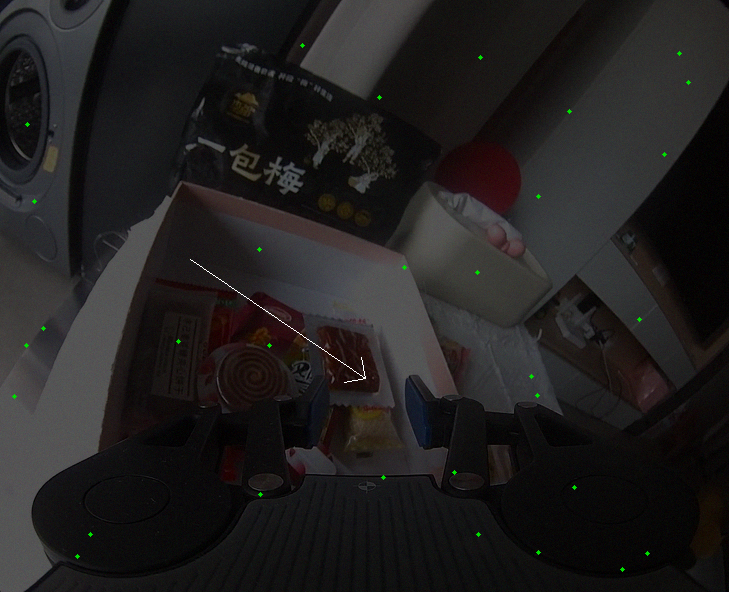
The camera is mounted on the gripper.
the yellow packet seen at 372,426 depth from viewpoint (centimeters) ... 21.3
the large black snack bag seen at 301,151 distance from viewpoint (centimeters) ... 29.3
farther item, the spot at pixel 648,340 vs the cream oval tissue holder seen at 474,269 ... spot at pixel 648,340
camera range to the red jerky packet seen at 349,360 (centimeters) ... 22.9
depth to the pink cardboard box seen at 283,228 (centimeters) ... 25.0
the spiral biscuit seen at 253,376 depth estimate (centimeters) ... 17.6
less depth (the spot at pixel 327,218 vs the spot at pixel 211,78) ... spot at pixel 211,78
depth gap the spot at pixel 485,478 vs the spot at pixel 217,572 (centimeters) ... 2.7
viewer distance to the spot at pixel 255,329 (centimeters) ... 22.5
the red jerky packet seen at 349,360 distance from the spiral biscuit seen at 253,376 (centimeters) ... 7.3
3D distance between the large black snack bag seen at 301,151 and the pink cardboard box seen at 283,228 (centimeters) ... 9.5
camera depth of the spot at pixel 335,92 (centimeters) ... 26.0
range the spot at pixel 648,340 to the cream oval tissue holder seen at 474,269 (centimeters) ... 162.3
